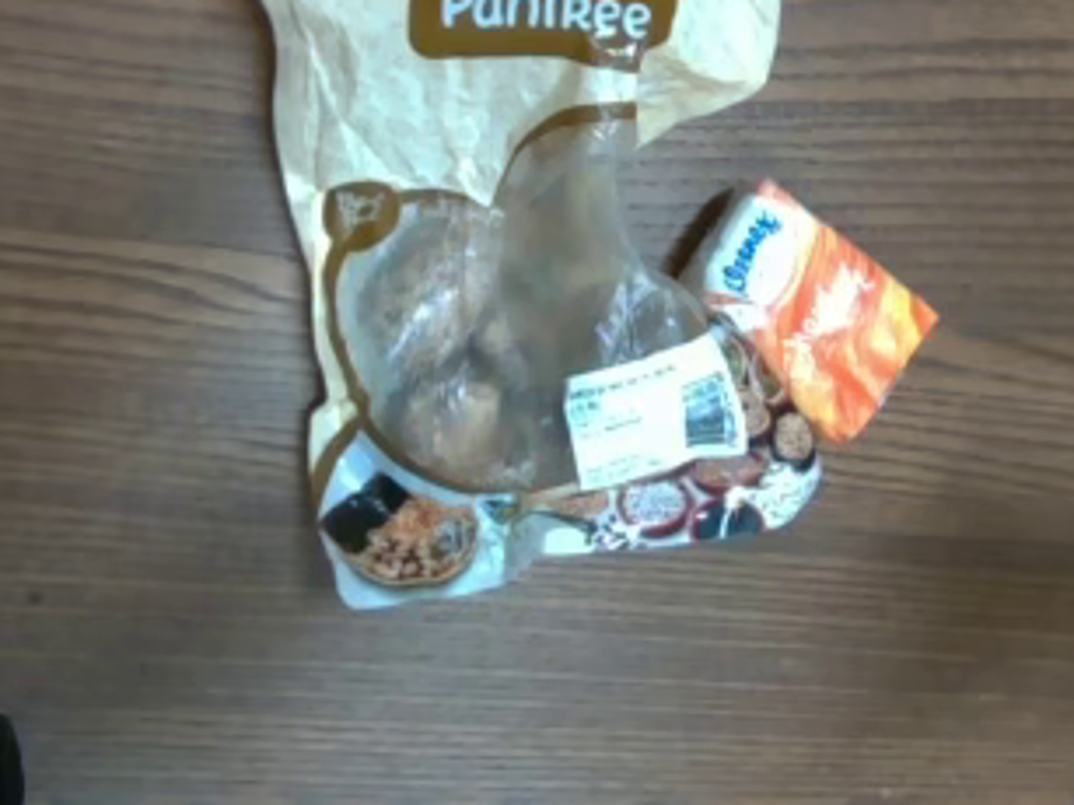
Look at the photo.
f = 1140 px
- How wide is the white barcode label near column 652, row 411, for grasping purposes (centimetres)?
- About 3.1 centimetres.
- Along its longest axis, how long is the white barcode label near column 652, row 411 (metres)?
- About 0.046 metres.
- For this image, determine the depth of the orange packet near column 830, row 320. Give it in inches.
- About 13.8 inches.
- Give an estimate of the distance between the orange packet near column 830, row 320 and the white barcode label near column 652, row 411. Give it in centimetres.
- About 7.7 centimetres.
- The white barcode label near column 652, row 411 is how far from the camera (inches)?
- About 12.1 inches.
